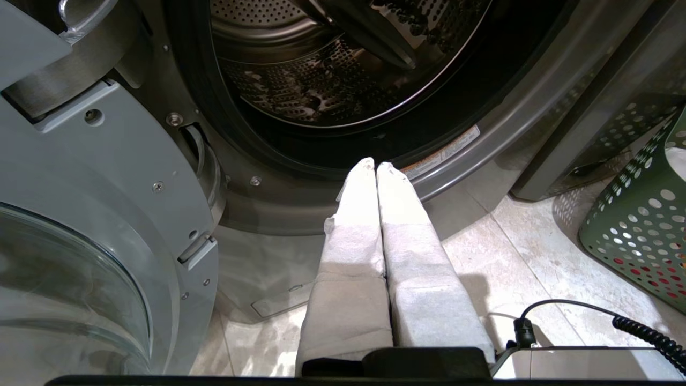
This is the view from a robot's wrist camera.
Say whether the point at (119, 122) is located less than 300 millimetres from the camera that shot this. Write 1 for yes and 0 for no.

1

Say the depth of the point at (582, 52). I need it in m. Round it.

0.46

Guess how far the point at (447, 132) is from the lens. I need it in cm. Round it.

48

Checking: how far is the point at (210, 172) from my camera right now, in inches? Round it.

12

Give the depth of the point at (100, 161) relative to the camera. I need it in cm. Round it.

18

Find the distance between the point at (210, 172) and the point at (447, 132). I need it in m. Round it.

0.32

